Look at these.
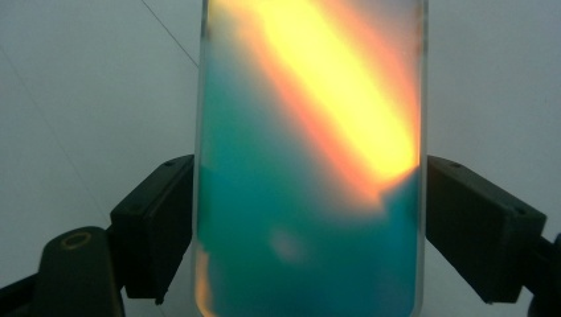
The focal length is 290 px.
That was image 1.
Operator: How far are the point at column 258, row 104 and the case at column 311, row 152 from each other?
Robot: 20 millimetres
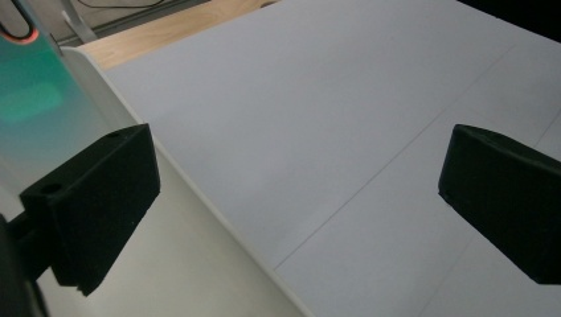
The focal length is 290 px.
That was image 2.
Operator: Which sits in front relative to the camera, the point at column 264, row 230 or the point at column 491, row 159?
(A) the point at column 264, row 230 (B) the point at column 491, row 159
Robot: (B) the point at column 491, row 159
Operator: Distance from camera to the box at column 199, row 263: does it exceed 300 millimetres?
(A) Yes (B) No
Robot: (B) No
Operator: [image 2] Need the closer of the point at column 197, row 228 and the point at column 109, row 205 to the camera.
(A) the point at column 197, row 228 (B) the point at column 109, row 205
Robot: (B) the point at column 109, row 205
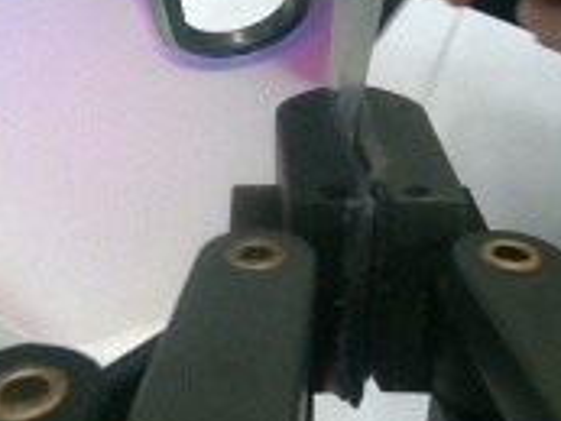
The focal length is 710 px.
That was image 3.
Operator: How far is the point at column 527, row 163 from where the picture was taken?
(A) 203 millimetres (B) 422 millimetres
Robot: (B) 422 millimetres
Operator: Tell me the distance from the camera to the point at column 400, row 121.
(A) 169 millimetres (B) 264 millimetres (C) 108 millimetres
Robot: (C) 108 millimetres
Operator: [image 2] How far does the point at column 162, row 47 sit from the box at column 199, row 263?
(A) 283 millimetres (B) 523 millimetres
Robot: (A) 283 millimetres
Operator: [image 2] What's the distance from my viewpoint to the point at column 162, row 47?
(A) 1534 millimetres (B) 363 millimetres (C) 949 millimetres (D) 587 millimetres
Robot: (B) 363 millimetres
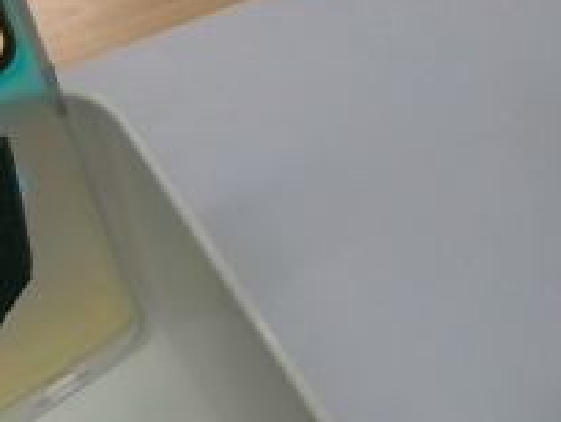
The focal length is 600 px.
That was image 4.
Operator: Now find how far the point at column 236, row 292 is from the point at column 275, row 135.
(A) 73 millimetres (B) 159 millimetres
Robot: (B) 159 millimetres
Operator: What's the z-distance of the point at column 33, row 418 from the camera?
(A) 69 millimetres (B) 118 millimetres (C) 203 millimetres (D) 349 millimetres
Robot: (C) 203 millimetres
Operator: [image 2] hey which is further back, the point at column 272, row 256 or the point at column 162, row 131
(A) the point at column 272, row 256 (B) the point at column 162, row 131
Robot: (B) the point at column 162, row 131
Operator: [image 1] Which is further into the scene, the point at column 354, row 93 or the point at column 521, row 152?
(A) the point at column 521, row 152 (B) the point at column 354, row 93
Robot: (A) the point at column 521, row 152
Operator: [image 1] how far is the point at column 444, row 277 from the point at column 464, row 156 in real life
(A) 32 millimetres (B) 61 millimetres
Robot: (B) 61 millimetres
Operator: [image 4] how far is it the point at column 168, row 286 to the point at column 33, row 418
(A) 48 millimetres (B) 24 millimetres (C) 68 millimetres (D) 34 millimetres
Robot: (C) 68 millimetres
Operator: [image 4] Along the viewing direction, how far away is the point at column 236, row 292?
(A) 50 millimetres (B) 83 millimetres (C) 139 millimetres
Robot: (C) 139 millimetres
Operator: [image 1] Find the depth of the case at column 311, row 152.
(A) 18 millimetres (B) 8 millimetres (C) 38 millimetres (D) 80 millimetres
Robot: (D) 80 millimetres
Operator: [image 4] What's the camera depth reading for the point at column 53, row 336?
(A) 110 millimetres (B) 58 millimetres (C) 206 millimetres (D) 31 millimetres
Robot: (C) 206 millimetres
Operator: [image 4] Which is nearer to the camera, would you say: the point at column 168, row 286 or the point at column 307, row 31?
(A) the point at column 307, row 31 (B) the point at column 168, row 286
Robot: (B) the point at column 168, row 286
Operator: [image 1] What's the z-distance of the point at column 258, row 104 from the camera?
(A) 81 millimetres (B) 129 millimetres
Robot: (A) 81 millimetres
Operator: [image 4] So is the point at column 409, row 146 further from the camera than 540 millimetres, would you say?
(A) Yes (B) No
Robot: (B) No
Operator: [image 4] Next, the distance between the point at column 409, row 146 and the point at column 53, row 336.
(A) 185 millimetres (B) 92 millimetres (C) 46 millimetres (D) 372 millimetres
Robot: (A) 185 millimetres
